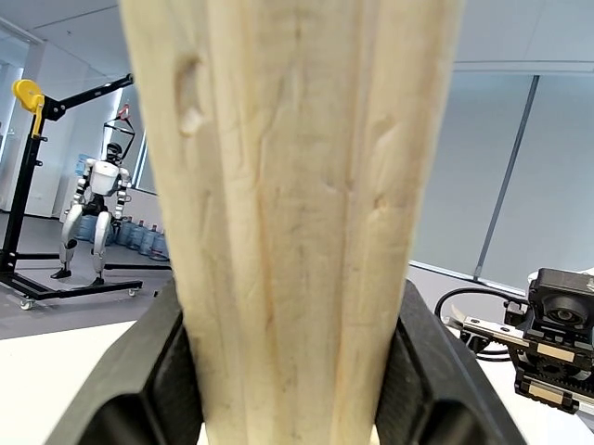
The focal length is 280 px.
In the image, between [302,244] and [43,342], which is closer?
[302,244]

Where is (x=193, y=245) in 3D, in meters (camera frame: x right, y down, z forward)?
(-0.020, 0.000, 0.054)

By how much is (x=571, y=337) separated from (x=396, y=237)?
172mm

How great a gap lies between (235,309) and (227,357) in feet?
0.043

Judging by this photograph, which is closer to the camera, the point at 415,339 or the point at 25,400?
the point at 415,339

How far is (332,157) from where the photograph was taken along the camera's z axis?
0.047 metres

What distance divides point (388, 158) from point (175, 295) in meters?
0.057

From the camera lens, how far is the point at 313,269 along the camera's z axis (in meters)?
0.055

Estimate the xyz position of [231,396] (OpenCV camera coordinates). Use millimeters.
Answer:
(-16, 37, 68)

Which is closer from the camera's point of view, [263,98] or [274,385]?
[263,98]

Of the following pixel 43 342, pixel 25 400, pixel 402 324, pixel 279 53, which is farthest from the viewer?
pixel 43 342

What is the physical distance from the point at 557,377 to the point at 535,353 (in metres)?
0.018

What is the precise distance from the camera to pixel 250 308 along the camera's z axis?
0.058 m

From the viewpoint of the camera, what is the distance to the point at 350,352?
0.062 meters

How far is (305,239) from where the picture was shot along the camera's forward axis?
0.053m

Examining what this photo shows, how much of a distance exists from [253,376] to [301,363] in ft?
0.038

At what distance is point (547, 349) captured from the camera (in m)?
0.157

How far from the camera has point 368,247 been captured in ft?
0.176

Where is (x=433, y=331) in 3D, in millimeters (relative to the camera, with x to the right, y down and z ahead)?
(29, 19, 60)

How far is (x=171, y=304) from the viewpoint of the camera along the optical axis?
0.217 feet

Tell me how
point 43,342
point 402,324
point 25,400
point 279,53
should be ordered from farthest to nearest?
point 43,342
point 25,400
point 402,324
point 279,53

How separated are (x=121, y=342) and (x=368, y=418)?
0.060 metres

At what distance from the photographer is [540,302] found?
160 millimetres
